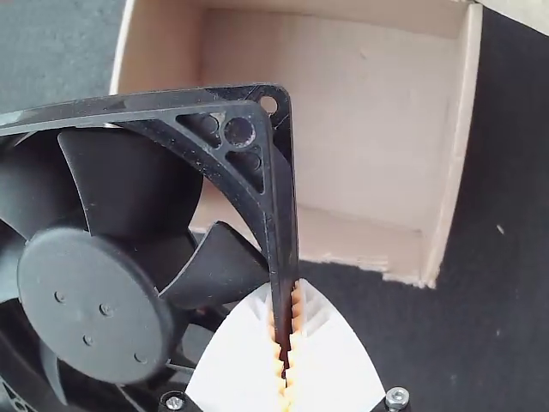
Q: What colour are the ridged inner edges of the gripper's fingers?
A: Orange-yellow
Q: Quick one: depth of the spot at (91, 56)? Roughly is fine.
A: It's roughly 337 mm from the lens.
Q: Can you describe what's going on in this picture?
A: A gripper with pale, pointed fingers is pinching the edge of a black fan with a square frame. Behind it, an open, empty-looking box with light tan sides rests on a dark surface.
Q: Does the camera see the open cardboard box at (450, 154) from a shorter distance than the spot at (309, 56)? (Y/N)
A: Y
